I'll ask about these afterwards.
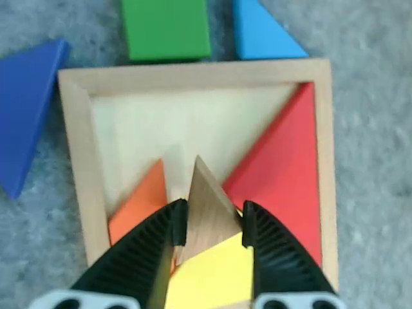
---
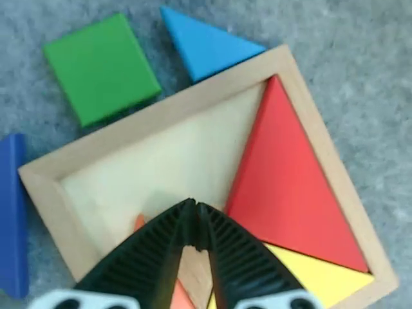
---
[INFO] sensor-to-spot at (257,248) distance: 10 cm
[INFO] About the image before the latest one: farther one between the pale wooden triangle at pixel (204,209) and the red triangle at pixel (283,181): the red triangle
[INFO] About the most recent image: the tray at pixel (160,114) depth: 12 cm
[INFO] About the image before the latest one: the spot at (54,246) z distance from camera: 12 cm
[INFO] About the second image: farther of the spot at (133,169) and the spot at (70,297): the spot at (133,169)
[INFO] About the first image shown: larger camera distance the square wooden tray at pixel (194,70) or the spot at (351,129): the spot at (351,129)
